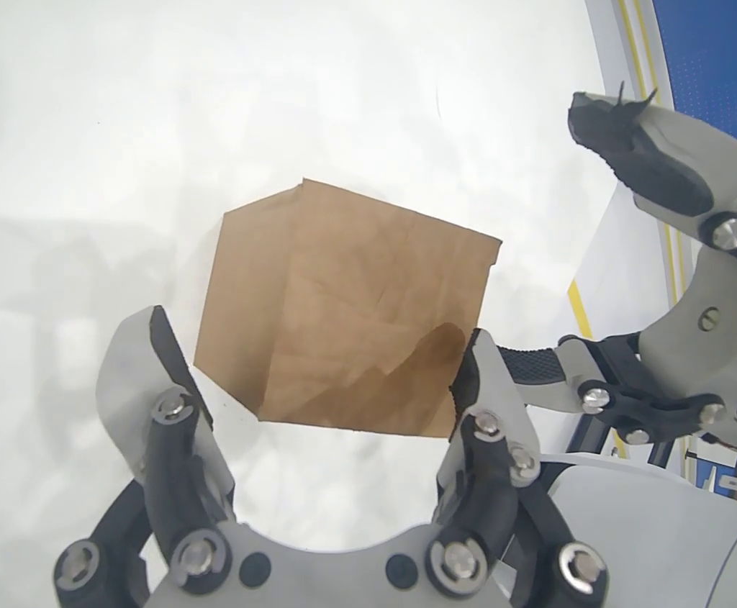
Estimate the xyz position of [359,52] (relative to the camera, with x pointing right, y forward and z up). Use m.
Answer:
(-0.005, 0.219, 0.156)

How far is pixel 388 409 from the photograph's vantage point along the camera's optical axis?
122mm

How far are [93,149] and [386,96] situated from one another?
17.8 centimetres

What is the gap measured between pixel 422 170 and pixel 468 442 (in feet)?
0.736

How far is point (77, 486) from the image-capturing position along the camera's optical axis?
13.2cm

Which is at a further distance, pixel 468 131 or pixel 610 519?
pixel 610 519

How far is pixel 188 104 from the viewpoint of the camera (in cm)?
15.6

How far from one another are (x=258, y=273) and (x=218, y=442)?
0.112 meters

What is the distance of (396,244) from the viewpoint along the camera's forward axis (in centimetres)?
11.7

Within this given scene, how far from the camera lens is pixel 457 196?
296mm

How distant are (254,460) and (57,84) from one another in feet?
0.660

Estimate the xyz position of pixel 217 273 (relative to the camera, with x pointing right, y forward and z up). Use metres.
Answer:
(-0.072, 0.159, 0.015)

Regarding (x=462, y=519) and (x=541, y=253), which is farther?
(x=541, y=253)

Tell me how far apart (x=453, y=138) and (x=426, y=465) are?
275 millimetres

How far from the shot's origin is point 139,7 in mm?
139

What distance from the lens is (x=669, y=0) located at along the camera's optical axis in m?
2.072

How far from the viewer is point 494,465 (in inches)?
3.18

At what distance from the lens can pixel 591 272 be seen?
2.098 metres

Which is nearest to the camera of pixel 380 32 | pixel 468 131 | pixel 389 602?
pixel 389 602

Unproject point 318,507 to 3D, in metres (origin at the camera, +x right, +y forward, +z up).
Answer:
(-0.034, 0.226, -0.141)

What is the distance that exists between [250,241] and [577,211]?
0.463 metres

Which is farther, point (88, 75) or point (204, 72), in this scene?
point (204, 72)

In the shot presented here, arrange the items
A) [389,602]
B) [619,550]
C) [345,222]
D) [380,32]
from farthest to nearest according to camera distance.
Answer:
[619,550]
[380,32]
[345,222]
[389,602]
